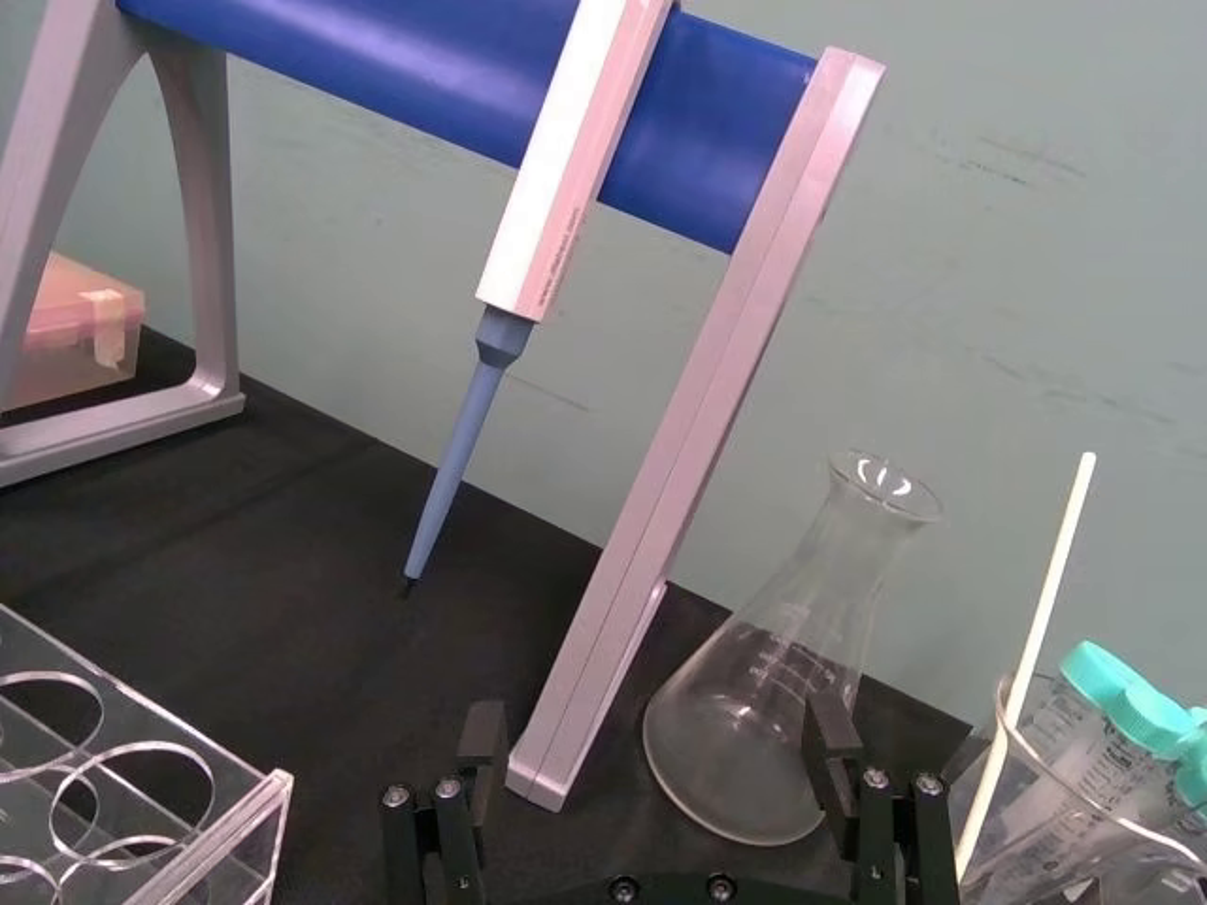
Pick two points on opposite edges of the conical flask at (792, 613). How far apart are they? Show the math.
True span ≈ 15.5 cm
Endpoints: (709, 826), (856, 451)
Apparent span = sqrt((856 - 709)^2 + (826 - 451)^2) = 403 px
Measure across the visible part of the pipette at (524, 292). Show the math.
True span ≈ 2.4 cm
Endpoints: (483, 276), (551, 303)
Apparent span = sqrt((551 - 483)^2 + (303 - 276)^2) = 73 px
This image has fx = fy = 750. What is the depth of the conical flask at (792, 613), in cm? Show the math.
Depth = focal length * true span / apparent span = 750 * 15.5 / 403 = 28.8 cm
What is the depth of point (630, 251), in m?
0.653
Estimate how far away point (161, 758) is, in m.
0.244
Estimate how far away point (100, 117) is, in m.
0.294
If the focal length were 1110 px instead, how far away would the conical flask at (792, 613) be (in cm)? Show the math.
Depth = focal length * true span / apparent span = 1110 * 15.5 / 403 = 42.7 cm
